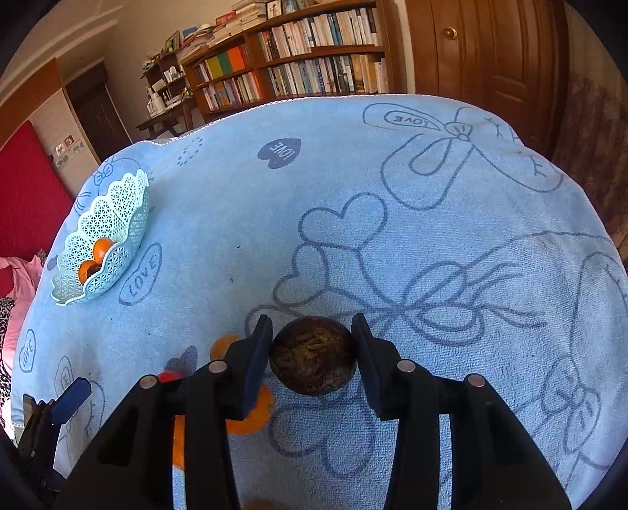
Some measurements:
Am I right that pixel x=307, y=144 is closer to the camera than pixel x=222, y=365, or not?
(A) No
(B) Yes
(A)
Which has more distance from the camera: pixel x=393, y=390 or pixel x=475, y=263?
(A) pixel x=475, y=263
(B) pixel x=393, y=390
(A)
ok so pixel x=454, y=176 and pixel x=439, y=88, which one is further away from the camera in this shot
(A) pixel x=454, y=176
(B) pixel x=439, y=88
(B)
